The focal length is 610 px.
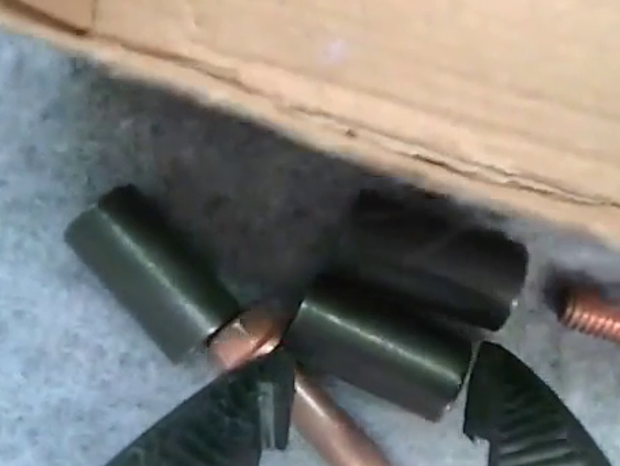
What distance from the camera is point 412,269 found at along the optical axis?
115 millimetres

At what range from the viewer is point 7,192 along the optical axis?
0.143 metres

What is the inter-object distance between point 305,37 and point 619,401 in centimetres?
9.6

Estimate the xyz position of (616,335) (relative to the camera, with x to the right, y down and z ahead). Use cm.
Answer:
(5.8, 2.0, 11.2)

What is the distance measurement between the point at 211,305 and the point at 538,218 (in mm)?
67

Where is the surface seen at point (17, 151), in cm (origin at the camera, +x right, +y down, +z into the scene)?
(-6.3, -1.7, 14.1)

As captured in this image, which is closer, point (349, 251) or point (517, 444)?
point (517, 444)

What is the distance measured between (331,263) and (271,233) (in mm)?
15

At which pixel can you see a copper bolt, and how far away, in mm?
[360,465], 129 mm

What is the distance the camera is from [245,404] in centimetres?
10.7

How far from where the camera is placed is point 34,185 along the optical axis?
0.142m

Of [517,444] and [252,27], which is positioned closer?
[517,444]

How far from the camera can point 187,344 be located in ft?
0.411

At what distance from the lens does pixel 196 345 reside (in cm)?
12.5

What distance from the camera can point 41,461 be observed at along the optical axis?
0.150m

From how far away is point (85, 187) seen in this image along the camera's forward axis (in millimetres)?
139

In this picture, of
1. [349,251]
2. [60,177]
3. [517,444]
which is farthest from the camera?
[60,177]

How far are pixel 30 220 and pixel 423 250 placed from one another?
8.7 cm
